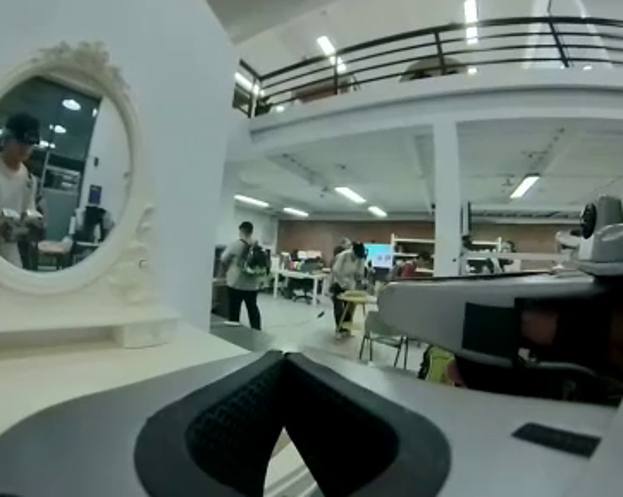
Query: Determine whether point x=291, y=143 is positioned farther from the camera than point x=61, y=233.
A) Yes
B) No
Result: A
Query: Determine whether point x=95, y=250 is positioned farther from the camera than point x=305, y=129.
A) Yes
B) No
Result: B
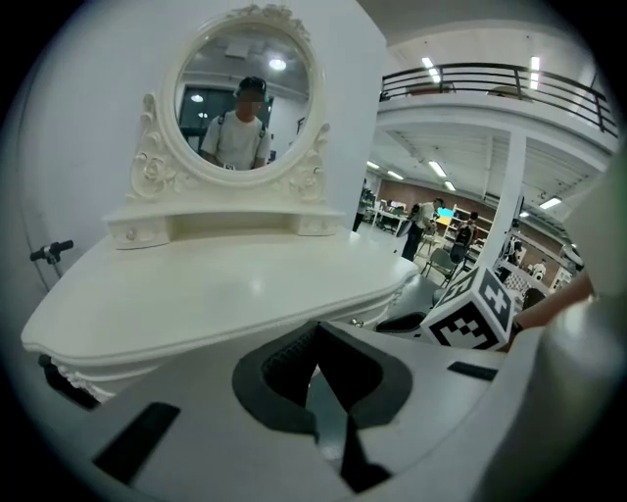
Query: Determine whether point x=255, y=259 is positioned farther from the camera than point x=210, y=363.
A) Yes
B) No
Result: A
Query: Determine whether point x=331, y=198 is positioned farther from the camera than point x=440, y=305.
A) Yes
B) No
Result: A
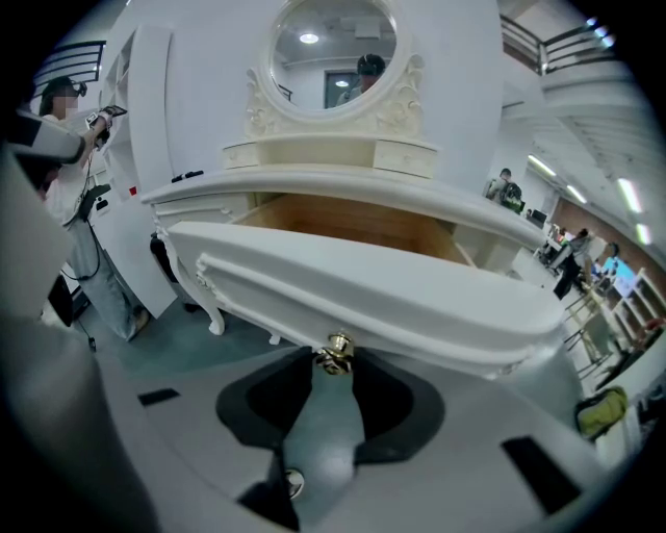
Query: Determine whether point x=206, y=170 is positioned farther from the camera than point x=396, y=172.
A) Yes
B) No
Result: A
Query: Determine whether point x=293, y=273 is positioned farther from the camera than point x=330, y=381.
A) No
B) Yes
Result: A
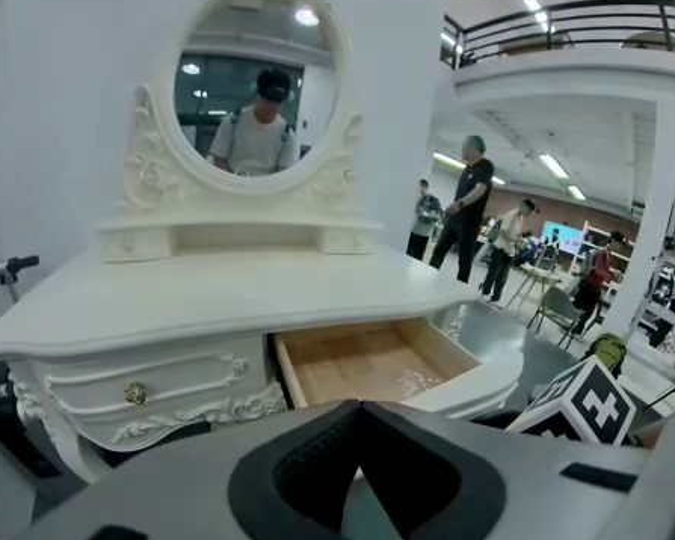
Query: Determine whether point x=293, y=325 is positioned farther from the camera than point x=240, y=444.
A) No
B) Yes
Result: B
Query: Determine whether point x=443, y=162 is positioned farther from the camera than point x=391, y=214.
A) No
B) Yes
Result: B
